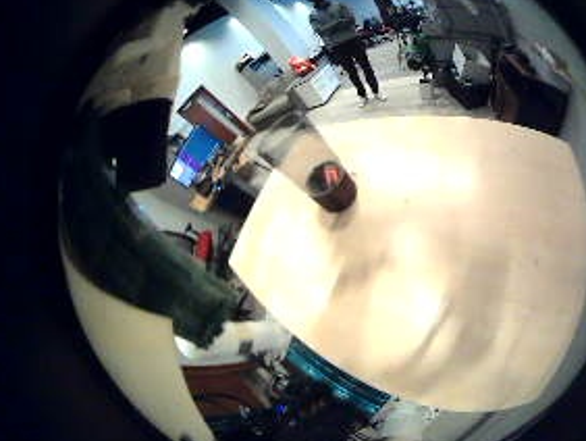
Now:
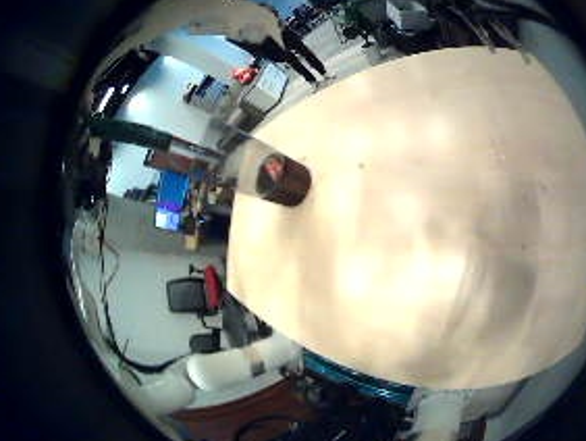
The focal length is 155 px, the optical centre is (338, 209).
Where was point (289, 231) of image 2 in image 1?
[321, 233]
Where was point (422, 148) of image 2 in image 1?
[457, 204]
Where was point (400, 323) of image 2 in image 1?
[399, 337]
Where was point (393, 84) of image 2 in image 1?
[448, 138]
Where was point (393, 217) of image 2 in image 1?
[420, 251]
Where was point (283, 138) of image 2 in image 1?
[334, 147]
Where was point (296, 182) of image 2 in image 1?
[345, 193]
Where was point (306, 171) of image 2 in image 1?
[354, 186]
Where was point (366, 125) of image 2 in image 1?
[417, 167]
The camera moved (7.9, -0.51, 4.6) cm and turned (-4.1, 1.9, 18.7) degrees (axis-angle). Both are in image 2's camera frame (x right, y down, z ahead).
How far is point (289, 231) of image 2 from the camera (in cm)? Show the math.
Same point in image 1: (321, 233)
Lens distortion: small
Corrected for the turn = (321, 233) rotated by (4.1, -1.9, -18.7) degrees = (323, 227)
Disparity in x = 323 − 289 = 34 px
Pixels from centre = 323 − 338 = -15 px
Depth = (focal length × move right − pixels from centre × move ahead) ÷ disparity = (155 × 7.9 − (-15) × 4.6) ÷ 34 = (1224.5 − (-69)) ÷ 34 = 1293.5 ÷ 34 = 38.0 cm
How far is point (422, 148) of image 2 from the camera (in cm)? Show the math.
Same point in image 1: (457, 204)
Lens distortion: too large to triangulate
Depth ≈ 24.6 cm
